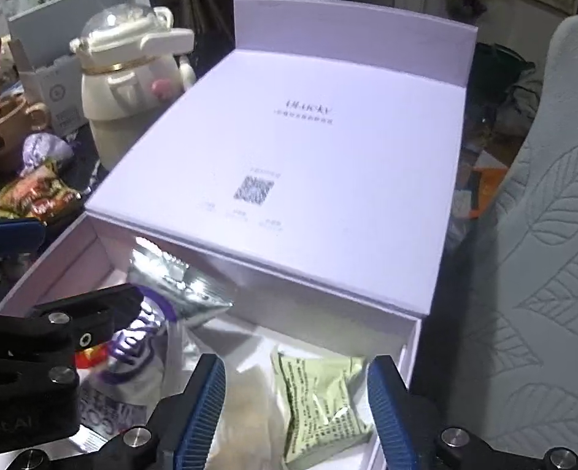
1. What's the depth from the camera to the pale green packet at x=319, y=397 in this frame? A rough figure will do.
18 centimetres
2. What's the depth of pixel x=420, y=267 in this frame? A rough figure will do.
18 centimetres
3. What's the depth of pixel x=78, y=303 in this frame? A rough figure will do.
11 centimetres
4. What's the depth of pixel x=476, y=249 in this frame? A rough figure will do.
37 centimetres
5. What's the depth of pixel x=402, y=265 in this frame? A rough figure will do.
18 centimetres
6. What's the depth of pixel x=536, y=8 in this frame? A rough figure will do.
136 centimetres
